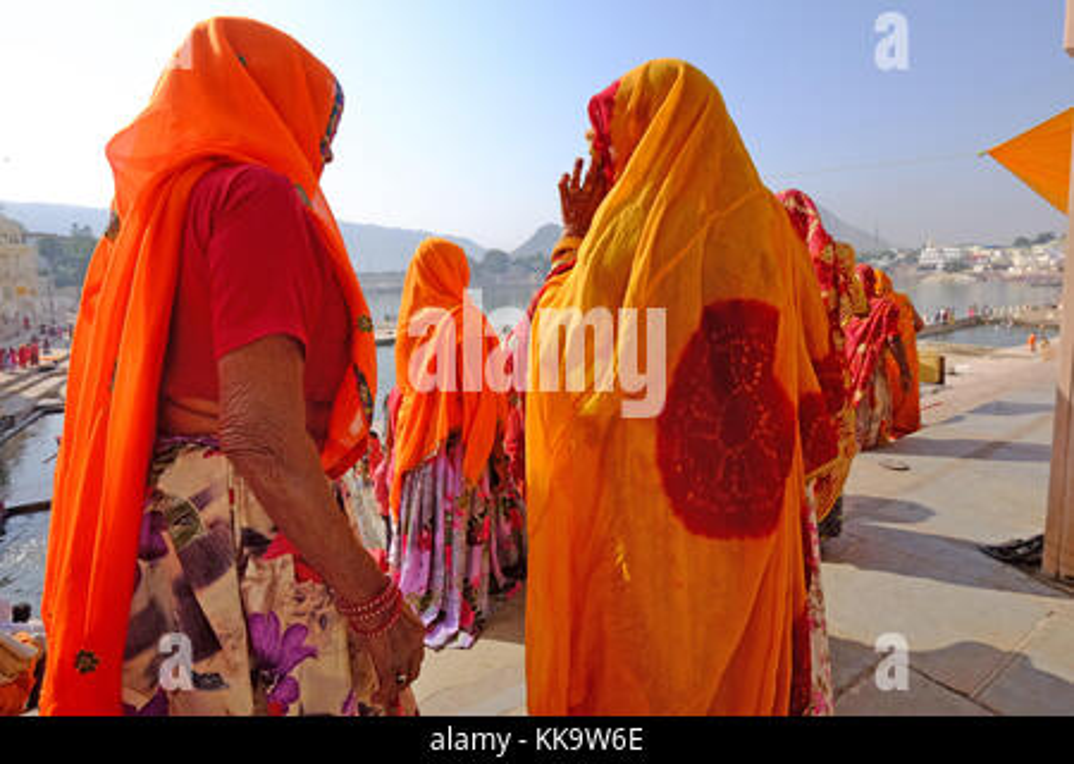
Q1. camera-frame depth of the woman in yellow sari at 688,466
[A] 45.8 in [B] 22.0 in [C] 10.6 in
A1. A

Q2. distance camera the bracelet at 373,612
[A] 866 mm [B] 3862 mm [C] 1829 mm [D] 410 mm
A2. A

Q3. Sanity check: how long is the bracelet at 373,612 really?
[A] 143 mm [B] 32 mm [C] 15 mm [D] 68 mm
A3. D

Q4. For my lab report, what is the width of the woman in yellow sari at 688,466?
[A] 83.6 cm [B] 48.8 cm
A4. B

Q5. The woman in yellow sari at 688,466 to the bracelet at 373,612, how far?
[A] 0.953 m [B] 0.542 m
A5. B

